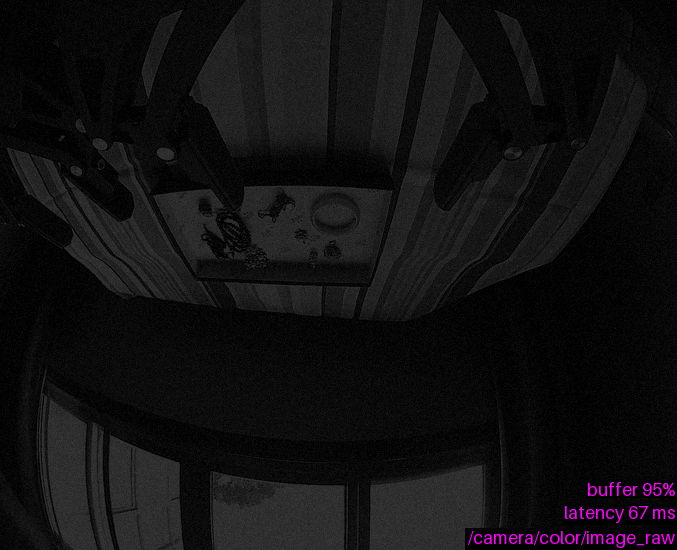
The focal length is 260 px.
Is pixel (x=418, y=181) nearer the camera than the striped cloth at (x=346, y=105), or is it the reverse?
The striped cloth at (x=346, y=105)
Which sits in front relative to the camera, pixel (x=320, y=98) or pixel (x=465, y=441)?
Pixel (x=320, y=98)
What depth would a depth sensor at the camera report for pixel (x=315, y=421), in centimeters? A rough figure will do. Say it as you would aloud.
Seventy-one centimetres
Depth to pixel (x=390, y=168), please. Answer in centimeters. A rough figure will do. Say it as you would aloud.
Thirty centimetres
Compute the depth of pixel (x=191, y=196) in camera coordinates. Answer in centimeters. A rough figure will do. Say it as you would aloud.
Thirty-three centimetres
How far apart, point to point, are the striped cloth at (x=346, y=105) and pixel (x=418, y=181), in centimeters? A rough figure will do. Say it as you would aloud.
Fourteen centimetres
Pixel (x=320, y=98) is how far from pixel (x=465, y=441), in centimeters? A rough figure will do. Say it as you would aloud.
Ninety-eight centimetres
